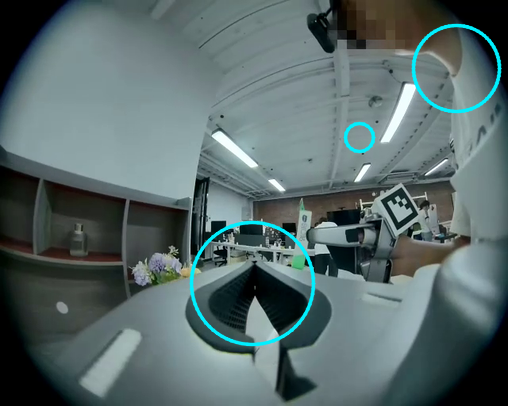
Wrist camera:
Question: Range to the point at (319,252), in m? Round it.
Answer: 1.6 metres

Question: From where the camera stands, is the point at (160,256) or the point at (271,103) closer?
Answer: The point at (160,256)

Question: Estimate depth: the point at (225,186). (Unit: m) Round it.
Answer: 4.1 metres

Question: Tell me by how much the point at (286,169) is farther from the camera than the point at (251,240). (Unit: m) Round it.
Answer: 0.9 metres

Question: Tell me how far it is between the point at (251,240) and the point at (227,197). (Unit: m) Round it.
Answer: 2.4 metres

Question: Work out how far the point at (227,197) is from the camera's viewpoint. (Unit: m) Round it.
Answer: 4.5 metres

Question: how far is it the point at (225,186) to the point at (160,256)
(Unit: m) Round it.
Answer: 3.9 metres

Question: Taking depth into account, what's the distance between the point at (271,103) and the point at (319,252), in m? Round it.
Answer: 2.3 metres

